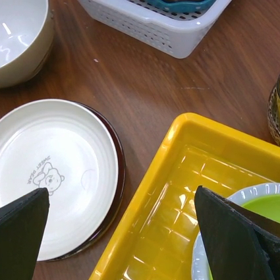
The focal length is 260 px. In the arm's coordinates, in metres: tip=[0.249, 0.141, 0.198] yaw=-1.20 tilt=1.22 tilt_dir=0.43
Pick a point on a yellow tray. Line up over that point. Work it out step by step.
Yellow tray: pixel (171, 198)
Going straight down, the gripper lands at: (147, 225)
Offset right in the picture: about 0.031 m
Offset up in the picture: about 0.033 m
Picture right, in the arm's axes = (cos(yaw), sin(yaw)) = (cos(-1.20), sin(-1.20)) = (0.362, -0.932)
Picture up, in the arm's axes = (-sin(yaw), cos(yaw)) = (0.932, 0.362)
Move = offset right * picture right + offset up * picture up = 0.031 * (0.362, -0.932) + 0.033 * (0.932, 0.362) = (0.042, -0.017) m
Goal = tip + move = (0.249, 0.141) + (0.042, -0.017) = (0.291, 0.124) m
Distance to move = sqrt(0.042^2 + (-0.017)^2) = 0.045 m
Lined up already (within 0.02 m)? 0.045 >= 0.02, so no
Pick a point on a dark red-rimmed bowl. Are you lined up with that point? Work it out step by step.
Dark red-rimmed bowl: pixel (121, 172)
Going straight down, the gripper lands at: (147, 225)
Offset right in the picture: about -0.023 m
Offset up in the picture: about 0.054 m
Picture right, in the arm's axes = (cos(yaw), sin(yaw)) = (cos(-1.20), sin(-1.20)) = (0.362, -0.932)
Picture up, in the arm's axes = (-sin(yaw), cos(yaw)) = (0.932, 0.362)
Move = offset right * picture right + offset up * picture up = -0.023 * (0.362, -0.932) + 0.054 * (0.932, 0.362) = (0.042, 0.041) m
Goal = tip + move = (0.249, 0.141) + (0.042, 0.041) = (0.291, 0.182) m
Distance to move = sqrt(0.042^2 + 0.041^2) = 0.059 m
Lined up (within 0.02 m)? 0.059 >= 0.02, so no
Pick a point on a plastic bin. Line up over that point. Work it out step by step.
Plastic bin: pixel (164, 26)
Going straight down, the gripper lands at: (147, 225)
Offset right in the picture: about 0.035 m
Offset up in the picture: about 0.203 m
Picture right, in the arm's axes = (cos(yaw), sin(yaw)) = (cos(-1.20), sin(-1.20)) = (0.362, -0.932)
Picture up, in the arm's axes = (-sin(yaw), cos(yaw)) = (0.932, 0.362)
Move = offset right * picture right + offset up * picture up = 0.035 * (0.362, -0.932) + 0.203 * (0.932, 0.362) = (0.202, 0.041) m
Goal = tip + move = (0.249, 0.141) + (0.202, 0.041) = (0.451, 0.182) m
Distance to move = sqrt(0.202^2 + 0.041^2) = 0.206 m
Lined up already (within 0.02 m)? 0.206 >= 0.02, so no
